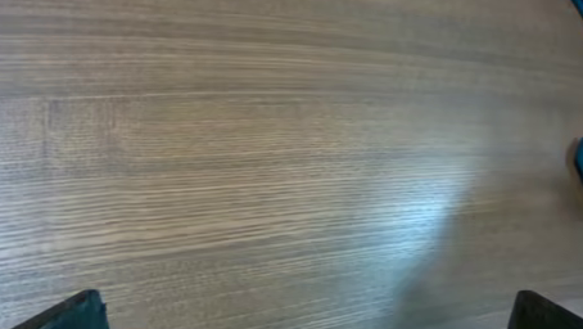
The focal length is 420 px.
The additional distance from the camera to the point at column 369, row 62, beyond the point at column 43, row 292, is 12.7cm.
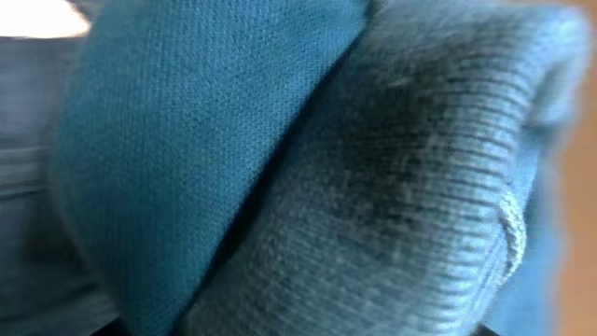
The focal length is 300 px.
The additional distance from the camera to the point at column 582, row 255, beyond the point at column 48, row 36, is 12.1cm.
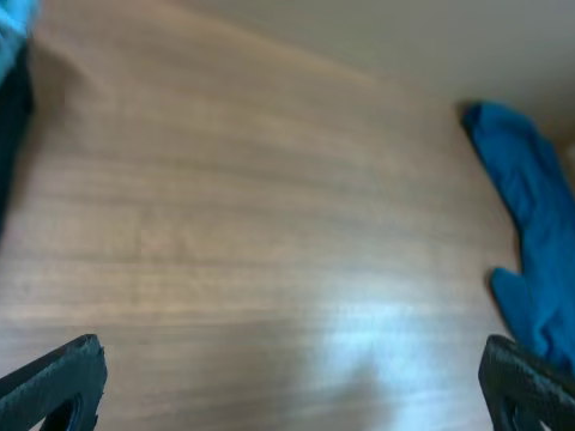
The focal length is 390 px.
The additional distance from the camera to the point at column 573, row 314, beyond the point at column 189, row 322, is 24.0cm.
